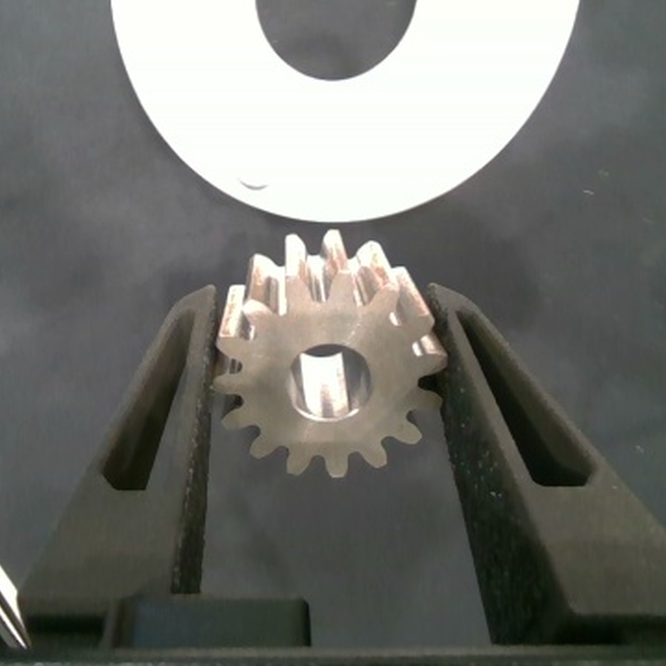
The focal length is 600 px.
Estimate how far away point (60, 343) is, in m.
0.23
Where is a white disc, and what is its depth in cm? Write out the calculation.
Location: (326, 150)
Edge pixels: (147, 111), (531, 111)
Span in the image = 531 - 147 = 384 px
Real span ≈ 12.1 cm
Depth = focal length * real span / span in the image = 600 * 12.1 / 384 = 18.9 cm
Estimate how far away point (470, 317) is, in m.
0.11
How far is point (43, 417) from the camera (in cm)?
24.5
